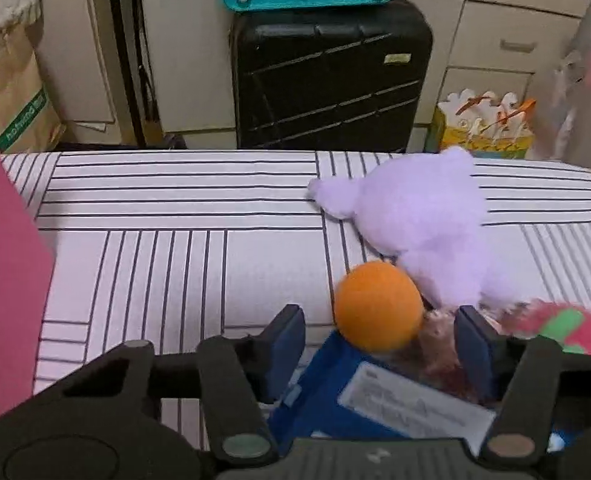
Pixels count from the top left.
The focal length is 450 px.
- How far back from the lens is the blue wipes pack at (347, 381)?
A: 0.11 m B: 0.07 m C: 0.18 m D: 0.04 m
- C
- hey which is further back, the purple plush at (419, 224) or the point at (417, 420)
A: the point at (417, 420) B: the purple plush at (419, 224)
- B
- For this image, determine the depth of the striped table at (177, 224).
A: 0.25 m B: 0.13 m
- A
- Along the optical axis, what's the offset from the orange ball at (378, 305) to the black suitcase at (332, 72)?
A: 0.94 m B: 0.54 m
- B
- What distance separates the point at (450, 106) from the camera?
A: 1.06 m B: 0.53 m
- A
- Range to the point at (534, 330)?
A: 0.09 m B: 0.05 m C: 0.03 m D: 0.16 m
- D
